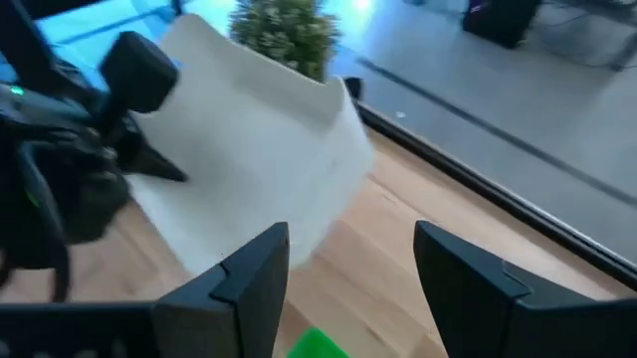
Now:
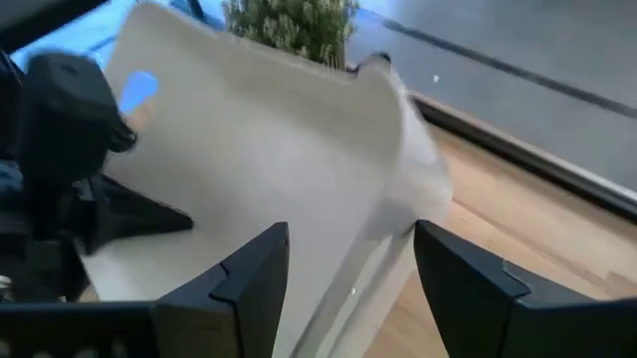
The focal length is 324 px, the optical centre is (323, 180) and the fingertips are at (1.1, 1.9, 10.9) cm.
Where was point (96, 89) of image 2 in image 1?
[166, 59]
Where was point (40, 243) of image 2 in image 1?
[103, 148]
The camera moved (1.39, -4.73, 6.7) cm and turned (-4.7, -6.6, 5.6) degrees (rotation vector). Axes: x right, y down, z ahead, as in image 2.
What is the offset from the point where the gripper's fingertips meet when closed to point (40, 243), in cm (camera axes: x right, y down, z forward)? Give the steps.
Same point in image 1: (103, 148)
Lens distortion: small
Corrected for the turn = (103, 148) rotated by (4.7, 6.6, -5.6) degrees = (149, 143)
Parallax in x = 149 - 40 = 109 px
Pixels from centre = 149 - 323 = -174 px
Depth = (focal length * move right - pixels from centre * move ahead) / parallax = (324 * 1.39 - (-174) * 6.7) / 109 = (450.36 - (-1165.8)) / 109 = 1616.16 / 109 = 14.8 cm
Right of the camera ≈ -13.1 cm
Down from the camera ≈ 2.9 cm
From the fingertips = (right, down, depth) - fingertips = (-13.1, 2.9, 14.8) - (1.1, 1.9, 10.9) = (-14.2, 1.0, 3.9) cm
Is that point where the fingertips would close? no
